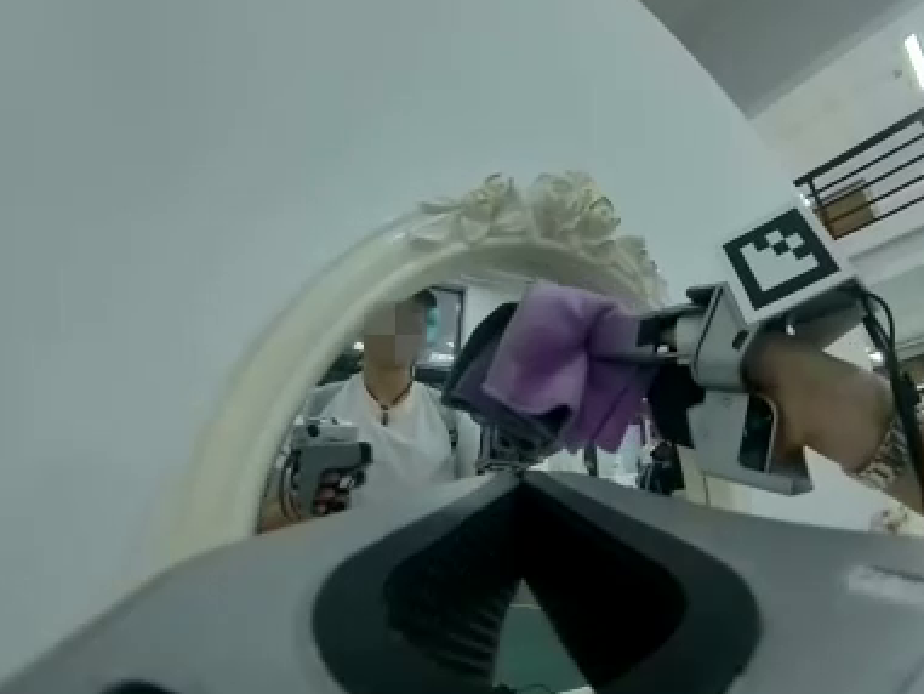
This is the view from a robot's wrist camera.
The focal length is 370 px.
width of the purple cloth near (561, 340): 11.7 centimetres
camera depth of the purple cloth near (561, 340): 29.2 centimetres
